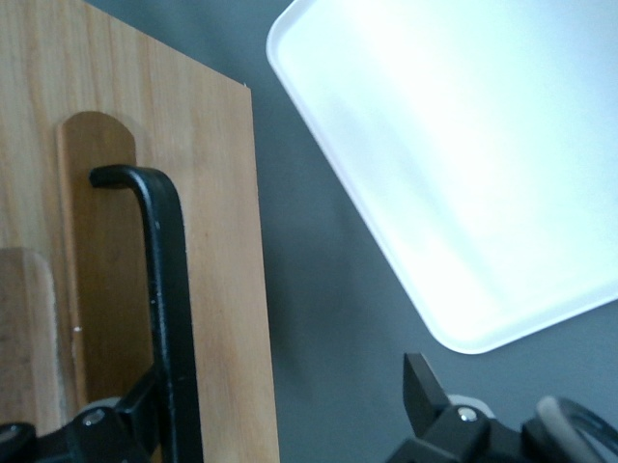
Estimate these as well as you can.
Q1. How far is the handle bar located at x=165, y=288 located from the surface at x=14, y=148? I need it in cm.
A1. 6.8 cm.

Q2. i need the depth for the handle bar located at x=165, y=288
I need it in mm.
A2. 118 mm.

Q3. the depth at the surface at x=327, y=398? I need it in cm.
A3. 40.2 cm.

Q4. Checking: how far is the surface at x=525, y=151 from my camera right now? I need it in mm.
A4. 306 mm.

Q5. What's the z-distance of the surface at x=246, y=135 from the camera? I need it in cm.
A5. 22.3 cm.

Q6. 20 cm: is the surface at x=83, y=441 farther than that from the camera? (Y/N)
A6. N.

